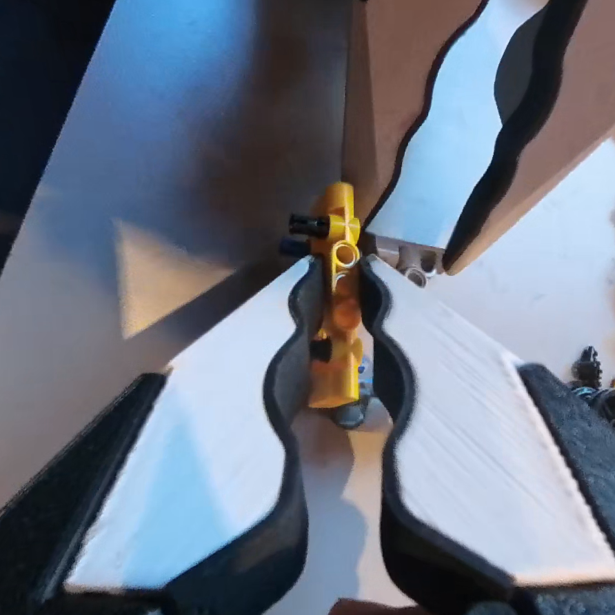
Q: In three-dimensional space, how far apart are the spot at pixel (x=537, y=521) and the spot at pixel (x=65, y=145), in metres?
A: 0.141
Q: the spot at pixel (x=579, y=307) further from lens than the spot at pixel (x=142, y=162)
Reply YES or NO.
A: YES.
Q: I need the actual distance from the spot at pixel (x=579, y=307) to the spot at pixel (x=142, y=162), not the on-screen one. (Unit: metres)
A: 0.174
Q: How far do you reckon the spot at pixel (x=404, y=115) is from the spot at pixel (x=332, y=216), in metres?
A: 0.031
